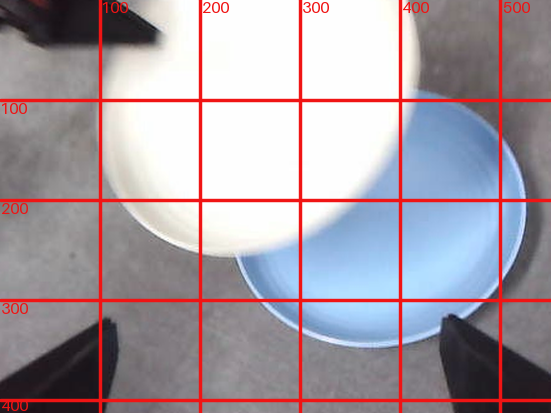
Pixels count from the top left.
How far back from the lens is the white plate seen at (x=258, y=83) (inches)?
~13.3 inches
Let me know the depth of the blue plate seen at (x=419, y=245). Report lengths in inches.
~15.2 inches
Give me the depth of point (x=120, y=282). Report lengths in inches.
~17.5 inches
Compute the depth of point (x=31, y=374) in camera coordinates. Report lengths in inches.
~3.8 inches
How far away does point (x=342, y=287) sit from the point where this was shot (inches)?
~15.2 inches
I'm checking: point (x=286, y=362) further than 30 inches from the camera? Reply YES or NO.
NO
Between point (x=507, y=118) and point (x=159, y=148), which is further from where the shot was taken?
Point (x=507, y=118)
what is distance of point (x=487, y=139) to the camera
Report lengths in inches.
~15.4 inches
